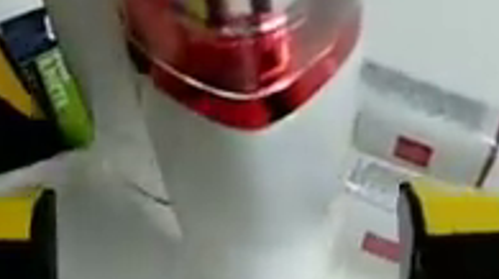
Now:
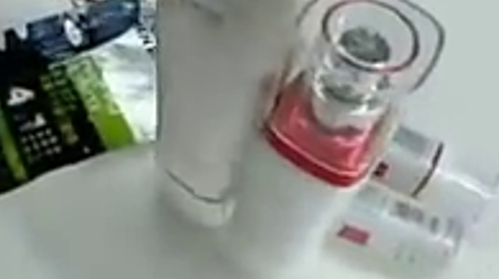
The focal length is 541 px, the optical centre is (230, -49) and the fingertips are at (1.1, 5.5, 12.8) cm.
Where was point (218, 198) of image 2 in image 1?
[169, 196]
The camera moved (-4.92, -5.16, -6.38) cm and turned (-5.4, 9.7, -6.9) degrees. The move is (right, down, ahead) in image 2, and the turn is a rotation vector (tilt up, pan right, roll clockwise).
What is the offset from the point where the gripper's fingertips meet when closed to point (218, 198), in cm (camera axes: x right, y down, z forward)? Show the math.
Same point in image 1: (169, 196)
Lens distortion: large, but it mostly cancels out here
Corrected for the turn = (169, 196) rotated by (5.4, -9.7, 6.9) degrees = (51, 130)
Disparity in x = 51 - 218 = -167 px
Pixels from centre = 51 - 230 = -179 px
Depth = (focal length * move right - pixels from centre * move ahead) / disparity = (541 * (-4.92) - (-179) * (-6.38)) / (-167) = (-2661.72 - 1142.02) / (-167) = -3803.74 / (-167) = 22.8 cm
Right of the camera ≈ -0.5 cm
Down from the camera ≈ 11.3 cm
From the fingertips = (right, down, depth) - fingertips = (-0.5, 11.3, 22.8) - (1.1, 5.5, 12.8) = (-1.6, 5.8, 10.0) cm
If I closed now, would that point be between the fingertips? no
